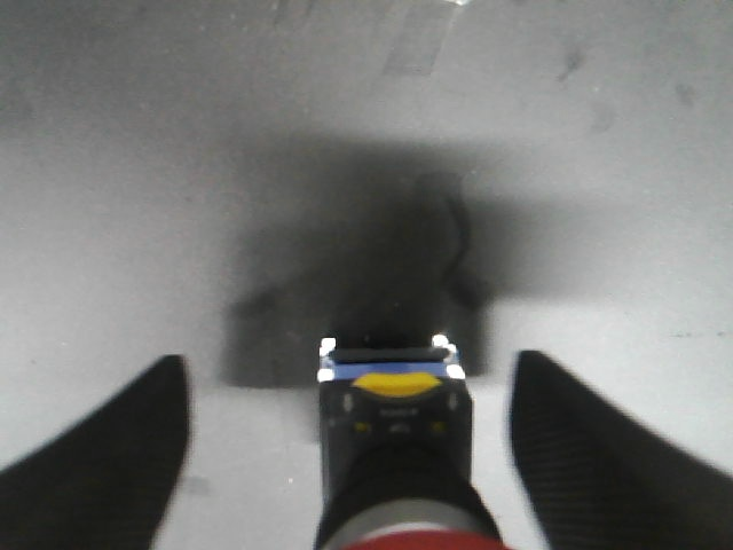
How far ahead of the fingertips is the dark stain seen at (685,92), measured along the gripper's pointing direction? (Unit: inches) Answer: 1.1 in
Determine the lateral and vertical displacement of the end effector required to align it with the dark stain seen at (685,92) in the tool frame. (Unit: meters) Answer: right 0.074 m, up 0.059 m
